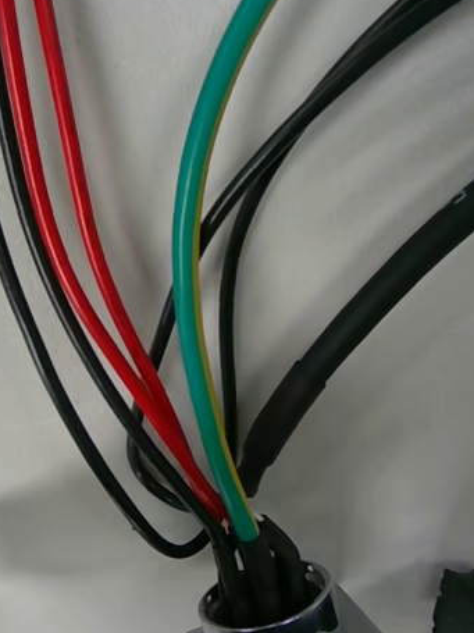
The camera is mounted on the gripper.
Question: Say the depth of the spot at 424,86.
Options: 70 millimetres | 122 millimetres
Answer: 70 millimetres

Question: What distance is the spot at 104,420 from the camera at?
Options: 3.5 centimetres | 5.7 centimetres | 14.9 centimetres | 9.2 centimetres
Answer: 9.2 centimetres

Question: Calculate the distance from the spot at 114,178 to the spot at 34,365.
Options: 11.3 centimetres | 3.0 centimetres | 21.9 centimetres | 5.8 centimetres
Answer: 3.0 centimetres

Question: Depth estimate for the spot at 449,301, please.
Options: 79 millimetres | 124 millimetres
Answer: 79 millimetres

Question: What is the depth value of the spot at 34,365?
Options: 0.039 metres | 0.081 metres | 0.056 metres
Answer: 0.081 metres

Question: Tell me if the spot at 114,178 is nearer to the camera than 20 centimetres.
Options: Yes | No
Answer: Yes

